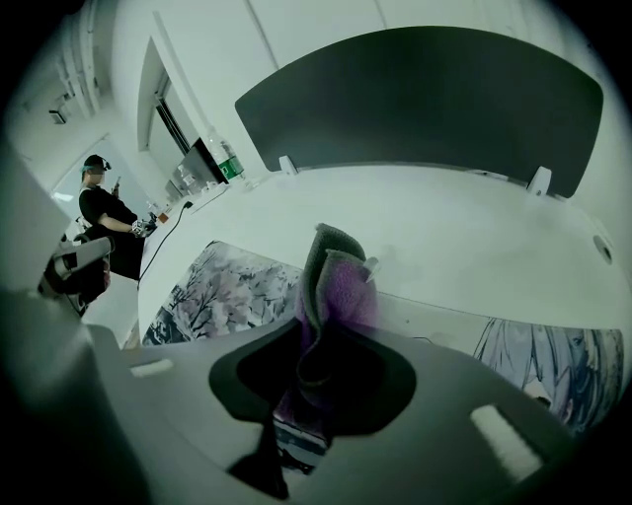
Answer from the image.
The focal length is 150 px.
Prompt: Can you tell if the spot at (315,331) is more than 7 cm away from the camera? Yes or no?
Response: Yes.

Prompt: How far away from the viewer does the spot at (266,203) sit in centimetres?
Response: 33.4 cm.

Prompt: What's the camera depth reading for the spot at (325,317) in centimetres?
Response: 10.0 cm.

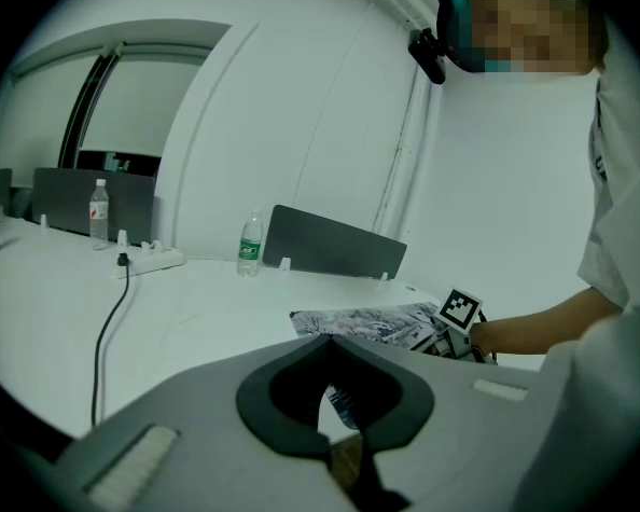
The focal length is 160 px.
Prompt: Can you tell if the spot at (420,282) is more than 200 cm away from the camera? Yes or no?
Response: No.

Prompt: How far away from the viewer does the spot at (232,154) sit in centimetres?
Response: 53.9 cm.

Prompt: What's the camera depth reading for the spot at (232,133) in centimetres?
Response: 50.8 cm.

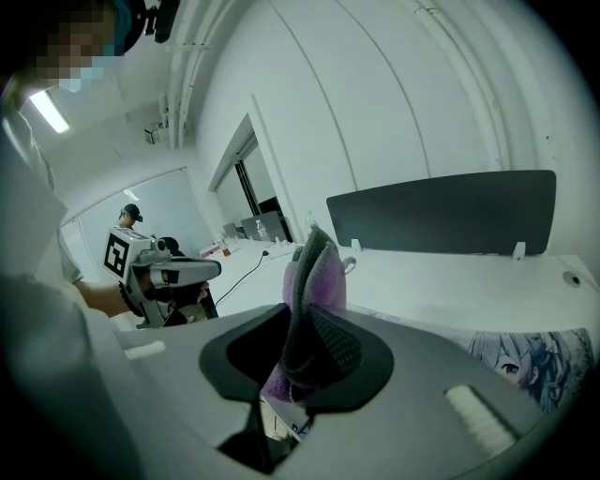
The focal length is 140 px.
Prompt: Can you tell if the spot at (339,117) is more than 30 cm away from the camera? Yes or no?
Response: Yes.

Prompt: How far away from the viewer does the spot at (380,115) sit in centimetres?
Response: 39.5 cm.

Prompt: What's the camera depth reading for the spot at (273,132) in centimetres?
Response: 77.3 cm.

